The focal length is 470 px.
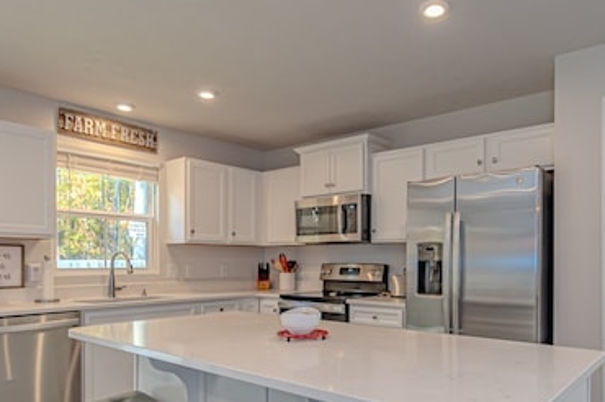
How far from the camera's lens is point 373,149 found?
4275 mm

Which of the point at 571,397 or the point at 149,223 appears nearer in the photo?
the point at 571,397

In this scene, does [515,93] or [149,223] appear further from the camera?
[149,223]

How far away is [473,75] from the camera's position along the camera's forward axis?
323 cm

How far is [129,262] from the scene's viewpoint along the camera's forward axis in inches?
169

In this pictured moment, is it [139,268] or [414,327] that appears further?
[139,268]

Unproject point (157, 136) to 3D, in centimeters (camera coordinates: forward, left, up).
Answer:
(469, 135, 58)

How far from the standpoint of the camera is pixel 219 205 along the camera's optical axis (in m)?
4.80

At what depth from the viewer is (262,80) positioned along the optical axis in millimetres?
3454

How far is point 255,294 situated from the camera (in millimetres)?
4627

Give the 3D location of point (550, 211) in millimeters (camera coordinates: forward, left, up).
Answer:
(2923, -1617, -72)

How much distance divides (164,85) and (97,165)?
45.0 inches

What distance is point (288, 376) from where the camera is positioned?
1.29 meters

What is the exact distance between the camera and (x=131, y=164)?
4.49 metres

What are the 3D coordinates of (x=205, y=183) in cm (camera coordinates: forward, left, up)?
(468, 92, 14)

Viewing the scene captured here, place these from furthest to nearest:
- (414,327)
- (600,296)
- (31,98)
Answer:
(31,98) > (414,327) > (600,296)

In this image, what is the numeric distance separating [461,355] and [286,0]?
72.3 inches

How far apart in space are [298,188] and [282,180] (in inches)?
10.1

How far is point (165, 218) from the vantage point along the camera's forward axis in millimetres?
4663

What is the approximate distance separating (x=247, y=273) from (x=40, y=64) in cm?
290

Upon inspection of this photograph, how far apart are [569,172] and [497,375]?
201 cm

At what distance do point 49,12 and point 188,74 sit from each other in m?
0.92

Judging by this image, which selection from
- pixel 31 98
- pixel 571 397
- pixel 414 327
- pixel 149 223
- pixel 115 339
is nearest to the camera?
pixel 571 397
